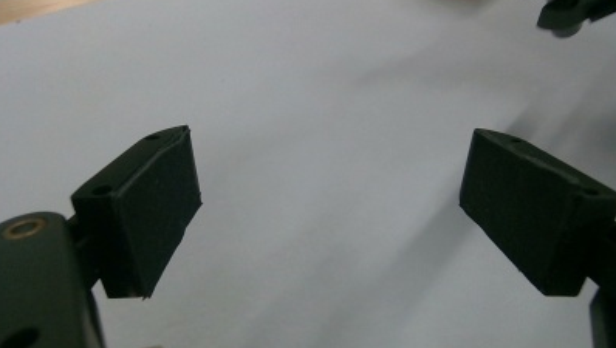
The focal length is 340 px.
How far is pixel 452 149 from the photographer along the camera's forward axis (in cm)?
23.5

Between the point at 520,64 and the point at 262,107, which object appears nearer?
the point at 262,107

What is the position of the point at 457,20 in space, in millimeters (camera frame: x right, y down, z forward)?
(152, -156, 341)

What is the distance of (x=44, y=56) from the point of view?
26.5cm

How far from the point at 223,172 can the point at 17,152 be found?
0.127m

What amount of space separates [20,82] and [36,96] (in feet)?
0.073

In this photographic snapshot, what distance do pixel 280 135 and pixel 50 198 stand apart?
14.0 cm

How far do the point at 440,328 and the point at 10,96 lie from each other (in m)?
0.310

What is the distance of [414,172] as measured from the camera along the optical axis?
220mm

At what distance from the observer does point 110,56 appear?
0.271m

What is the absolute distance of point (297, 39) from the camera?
12.00 inches

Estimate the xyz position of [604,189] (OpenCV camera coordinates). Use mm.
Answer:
(60, 3, 67)

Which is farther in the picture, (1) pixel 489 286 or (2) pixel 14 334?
(1) pixel 489 286

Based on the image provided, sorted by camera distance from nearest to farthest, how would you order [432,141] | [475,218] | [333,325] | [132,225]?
[132,225], [475,218], [333,325], [432,141]

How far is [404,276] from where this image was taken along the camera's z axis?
0.176m

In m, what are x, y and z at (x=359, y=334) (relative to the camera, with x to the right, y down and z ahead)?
(0.024, 0.076, 0.157)

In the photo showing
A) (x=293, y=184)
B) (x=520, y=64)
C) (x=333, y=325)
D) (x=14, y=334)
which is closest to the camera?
(x=14, y=334)

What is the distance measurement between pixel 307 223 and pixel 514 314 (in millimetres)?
116

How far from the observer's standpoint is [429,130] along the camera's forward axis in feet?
0.804

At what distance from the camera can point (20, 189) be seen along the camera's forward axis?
19.1 cm

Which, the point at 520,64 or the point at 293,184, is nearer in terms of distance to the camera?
the point at 293,184

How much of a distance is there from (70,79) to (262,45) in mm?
150

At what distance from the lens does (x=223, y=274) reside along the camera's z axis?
0.170 m
